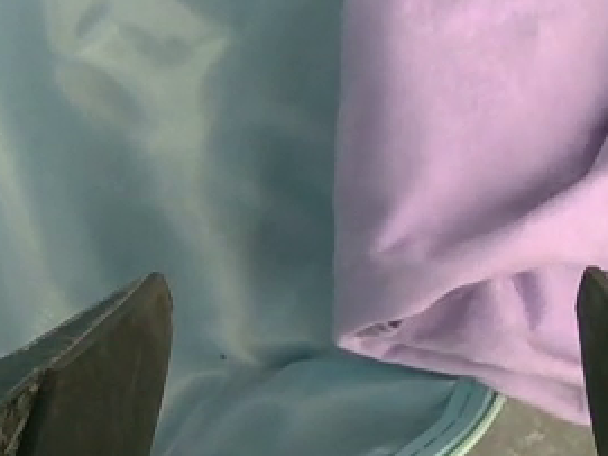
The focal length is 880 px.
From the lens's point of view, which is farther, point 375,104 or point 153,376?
point 375,104

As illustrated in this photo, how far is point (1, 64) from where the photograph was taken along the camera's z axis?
0.354m

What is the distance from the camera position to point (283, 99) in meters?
0.377

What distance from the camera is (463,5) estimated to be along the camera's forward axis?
1.002ft

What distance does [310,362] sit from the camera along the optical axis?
1.264 ft

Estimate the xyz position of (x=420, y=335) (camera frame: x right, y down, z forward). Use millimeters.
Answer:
(39, 35, 289)

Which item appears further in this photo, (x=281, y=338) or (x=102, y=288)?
(x=281, y=338)

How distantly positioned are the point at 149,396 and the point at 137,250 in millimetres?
237

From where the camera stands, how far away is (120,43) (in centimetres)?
38.2

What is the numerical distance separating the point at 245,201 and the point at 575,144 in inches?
5.84

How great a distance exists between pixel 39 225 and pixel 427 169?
6.21 inches

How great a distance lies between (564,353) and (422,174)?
84 millimetres

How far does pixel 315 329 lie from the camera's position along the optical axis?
39.6cm

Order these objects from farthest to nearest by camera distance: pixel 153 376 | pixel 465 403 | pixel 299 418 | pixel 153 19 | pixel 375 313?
pixel 153 19
pixel 299 418
pixel 465 403
pixel 375 313
pixel 153 376

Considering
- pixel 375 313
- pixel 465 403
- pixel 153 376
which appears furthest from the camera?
pixel 465 403

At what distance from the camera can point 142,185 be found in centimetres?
37.6

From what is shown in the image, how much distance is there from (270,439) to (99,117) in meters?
0.148

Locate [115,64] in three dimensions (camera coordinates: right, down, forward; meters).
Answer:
(-0.079, -0.070, 0.379)

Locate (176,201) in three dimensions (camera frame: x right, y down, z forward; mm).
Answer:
(-54, -12, 381)

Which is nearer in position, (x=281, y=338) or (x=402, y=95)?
(x=402, y=95)

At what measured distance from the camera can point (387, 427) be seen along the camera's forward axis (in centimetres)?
33.1

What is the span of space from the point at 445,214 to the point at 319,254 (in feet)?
0.353

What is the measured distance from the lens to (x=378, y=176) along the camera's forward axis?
293mm
